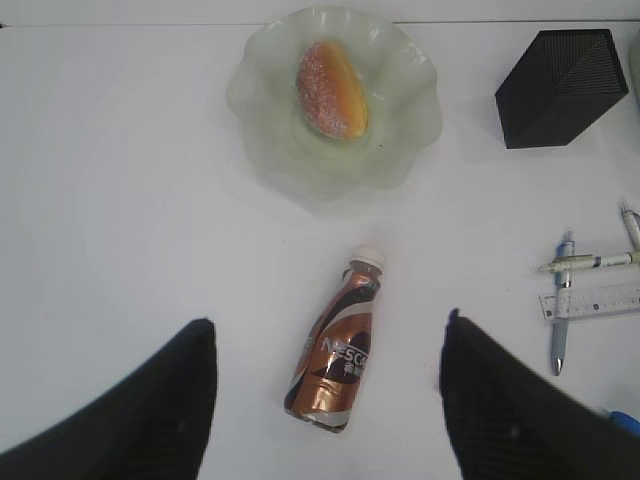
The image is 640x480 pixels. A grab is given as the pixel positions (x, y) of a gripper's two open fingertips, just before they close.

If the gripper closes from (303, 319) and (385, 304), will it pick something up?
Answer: Yes

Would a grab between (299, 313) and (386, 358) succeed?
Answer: Yes

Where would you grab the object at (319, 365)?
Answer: [[304, 316], [381, 345]]

